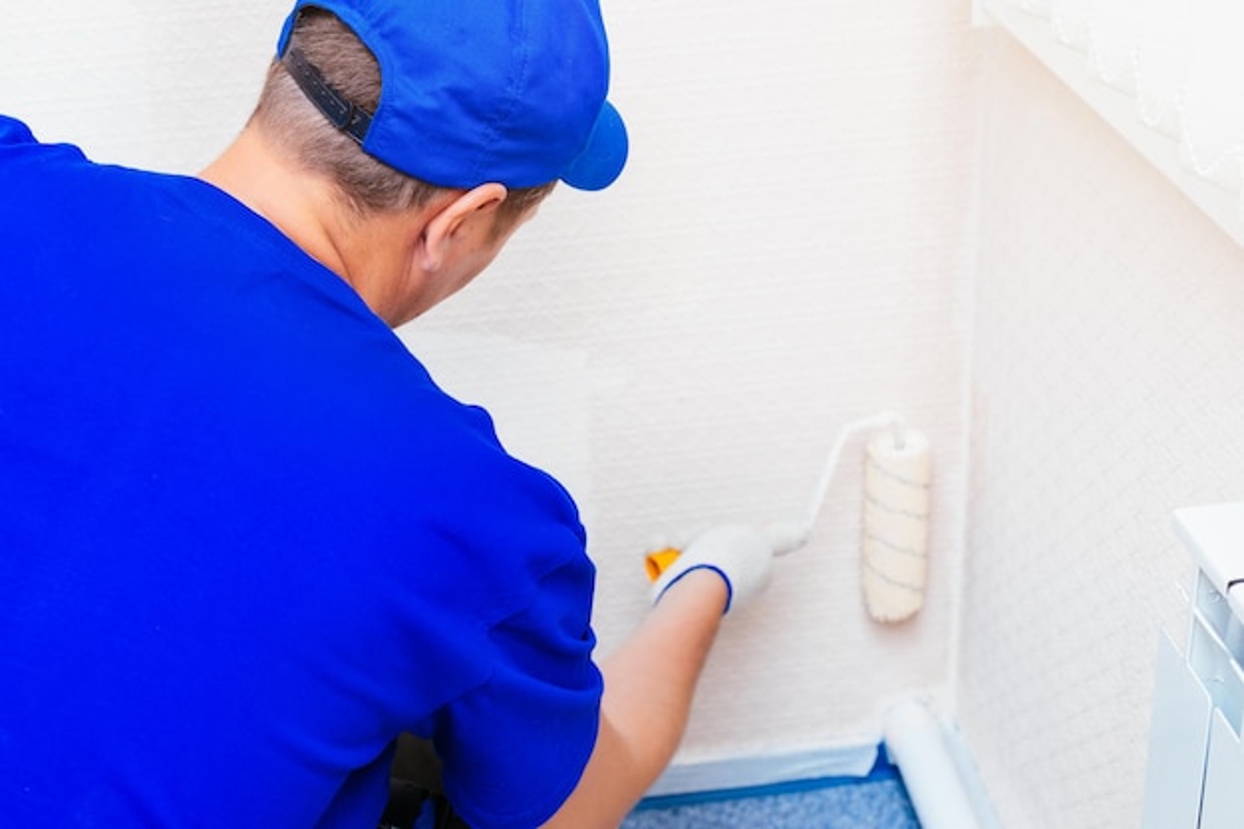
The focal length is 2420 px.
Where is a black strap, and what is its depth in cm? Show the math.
Location: (326, 96)
Edges: (285, 54), (366, 136)
Span in pixels = √((366 − 285)² + (136 − 54)²) = 115 px
Actual span ≈ 6.7 cm
Distance from the camera = focal length × actual span / span in pixels = 2420 × 6.7 / 115 = 141.0 cm
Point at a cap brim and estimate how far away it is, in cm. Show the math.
Location: (601, 154)
Edges: (583, 189), (619, 114)
Span in pixels = √((619 − 583)² + (189 − 114)²) = 83 px
Actual span ≈ 5.5 cm
Distance from the camera = focal length × actual span / span in pixels = 2420 × 5.5 / 83 = 160.4 cm
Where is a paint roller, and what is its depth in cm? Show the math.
Location: (879, 517)
Edges: (650, 579), (929, 486)
Span in pixels = √((929 − 650)² + (579 − 486)²) = 294 px
Actual span ≈ 24.7 cm
Distance from the camera = focal length × actual span / span in pixels = 2420 × 24.7 / 294 = 203.3 cm
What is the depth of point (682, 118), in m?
1.856
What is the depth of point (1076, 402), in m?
1.753
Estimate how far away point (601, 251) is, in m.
1.912
